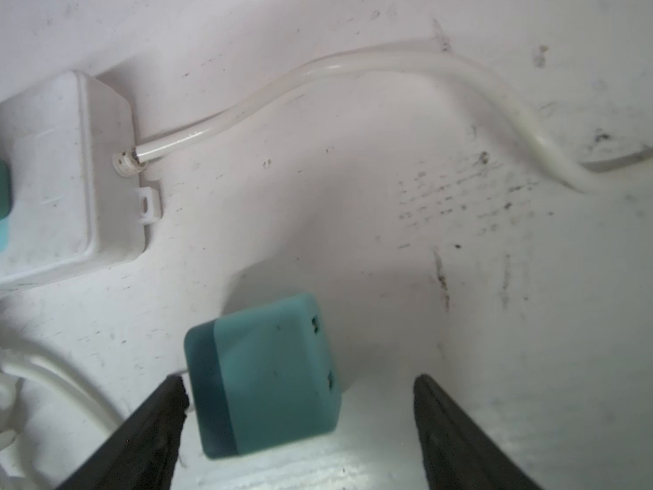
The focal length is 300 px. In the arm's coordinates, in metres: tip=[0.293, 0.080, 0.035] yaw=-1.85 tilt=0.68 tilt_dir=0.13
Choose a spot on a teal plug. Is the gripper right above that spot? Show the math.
Teal plug: pixel (266, 373)
Going straight down, the gripper lands at: (297, 387)
Offset right in the image ≈ -0.011 m
Offset up in the image ≈ 0.003 m
Image right, in the arm's axes = (cos(yaw), sin(yaw)) = (cos(-1.85), sin(-1.85)) = (-0.276, -0.961)
Image up, in the arm's axes = (-sin(yaw), cos(yaw)) = (0.961, -0.276)
Move = offset right × image right + offset up × image up = -0.011 × (-0.276, -0.961) + 0.003 × (0.961, -0.276) = (0.006, 0.010) m
New position = tip + move = (0.293, 0.080) + (0.006, 0.010) = (0.299, 0.090) m
Length of the move = √(0.006² + 0.010²) = 0.012 m
Lined up (within 0.02 m)? 0.012 < 0.02, so yes
